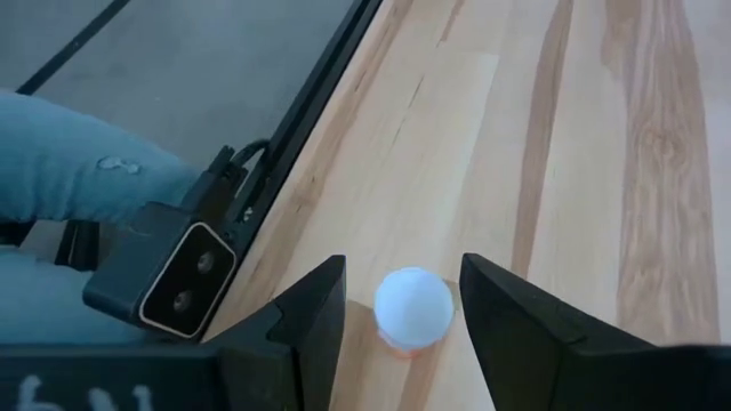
**Question:** the white cap how wide
A. 4.4 cm
B. 2.6 cm
**Answer:** B

